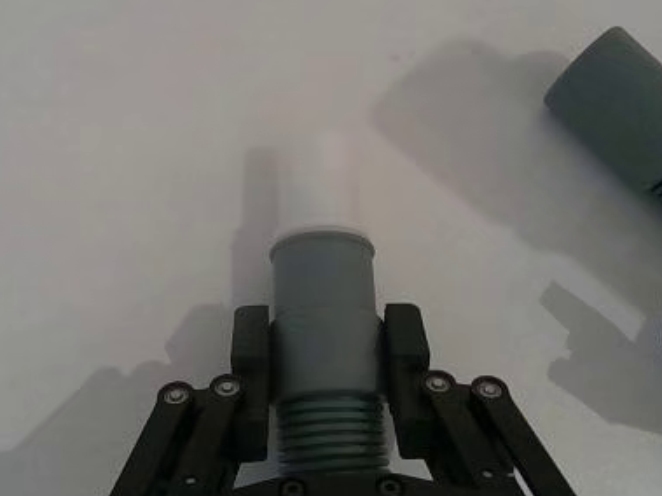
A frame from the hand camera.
[request] Depth of the spot at [385, 243] from the viewer? (in cm) Reply in plain English.
[reply] The spot at [385, 243] is at a depth of 19.2 cm.
[request] depth of the table at [9, 41]
(in cm) Reply in plain English.
[reply] From the viewpoint of this photo, the table at [9, 41] is 18.1 cm away.
[request] please estimate depth for the spot at [462, 126]
(in cm) Reply in plain English.
[reply] The distance between the lens and the spot at [462, 126] is 20.9 cm.
